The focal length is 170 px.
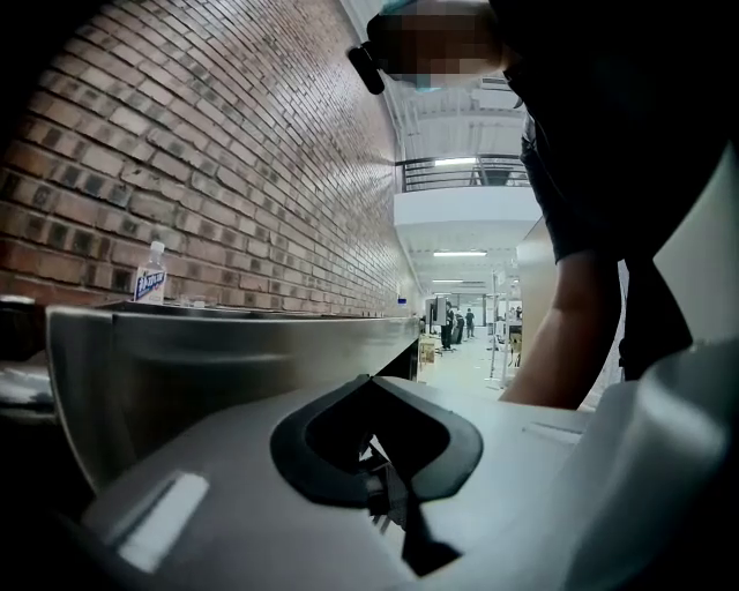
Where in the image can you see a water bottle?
[149,277]

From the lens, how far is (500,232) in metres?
2.472

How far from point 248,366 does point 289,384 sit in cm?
3.1

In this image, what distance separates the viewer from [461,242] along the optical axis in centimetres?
319.8

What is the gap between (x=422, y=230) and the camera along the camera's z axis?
277.9 centimetres

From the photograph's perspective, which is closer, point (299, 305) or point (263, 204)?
point (263, 204)

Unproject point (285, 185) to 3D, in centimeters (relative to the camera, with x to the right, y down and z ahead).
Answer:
(-35.3, -46.4, 63.6)

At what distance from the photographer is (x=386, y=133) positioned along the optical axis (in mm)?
2317

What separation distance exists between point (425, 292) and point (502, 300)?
2863 millimetres

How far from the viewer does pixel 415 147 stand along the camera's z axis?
12.042 ft

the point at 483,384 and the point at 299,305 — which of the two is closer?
the point at 299,305

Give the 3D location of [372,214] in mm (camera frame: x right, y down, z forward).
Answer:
(41, -812, 1688)

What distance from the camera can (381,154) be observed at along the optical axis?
204.5cm

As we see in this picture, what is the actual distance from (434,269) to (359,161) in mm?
3996

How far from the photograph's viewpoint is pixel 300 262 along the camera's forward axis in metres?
0.761

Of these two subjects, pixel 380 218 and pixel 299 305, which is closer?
pixel 299 305

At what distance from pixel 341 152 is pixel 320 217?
631 millimetres

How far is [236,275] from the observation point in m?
0.472
